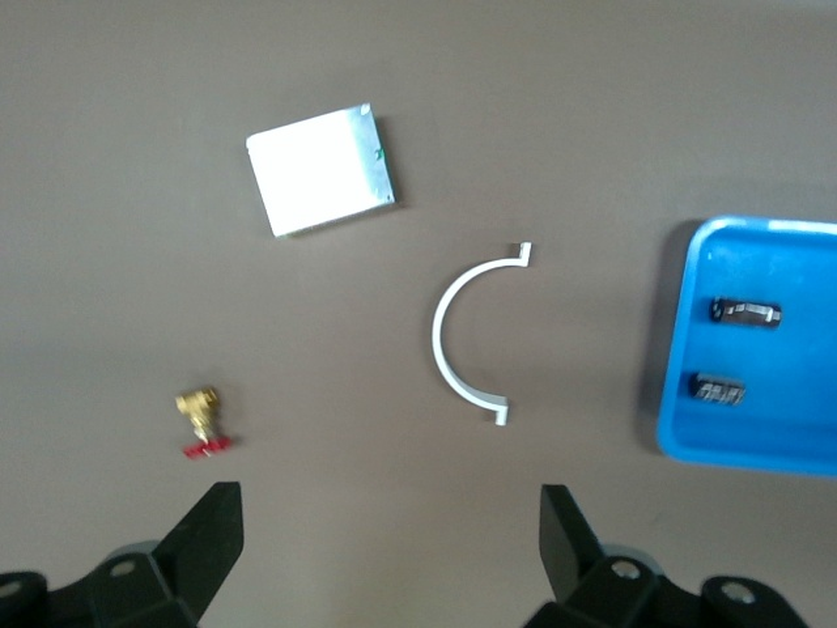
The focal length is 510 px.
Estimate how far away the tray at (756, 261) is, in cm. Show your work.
Real size ~ 26.3 cm
Edge pixels: (745, 466), (768, 219)
Apparent size = sqrt((768 - 745)**2 + (466 - 219)**2) = 248 px
Distance = focal length * real size / apparent size = 510 * 26.3 / 248 = 54.1 cm
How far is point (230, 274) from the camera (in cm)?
56.6
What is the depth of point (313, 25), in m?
0.523
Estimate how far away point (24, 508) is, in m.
0.620
